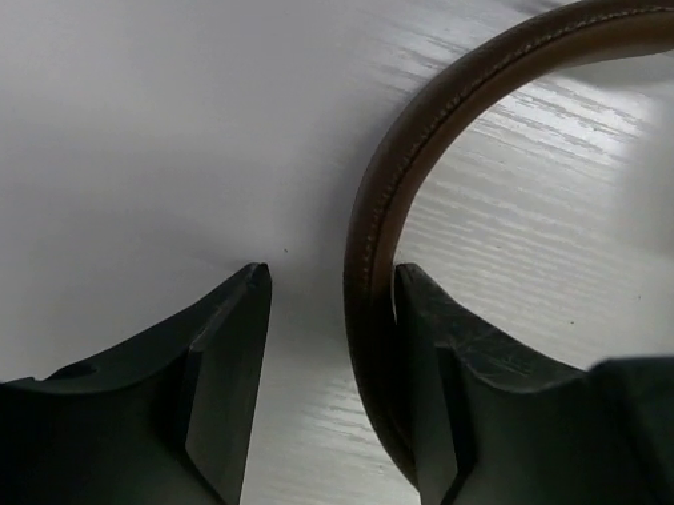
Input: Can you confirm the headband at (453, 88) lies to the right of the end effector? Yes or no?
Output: Yes
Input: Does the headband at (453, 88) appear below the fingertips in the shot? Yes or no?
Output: No.
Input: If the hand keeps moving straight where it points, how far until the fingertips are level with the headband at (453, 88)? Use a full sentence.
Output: Projected onto the approach axis, the distance from the fingertips to the headband at (453, 88) comes to 0.020 m.
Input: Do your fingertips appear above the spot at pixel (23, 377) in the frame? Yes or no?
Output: Yes.
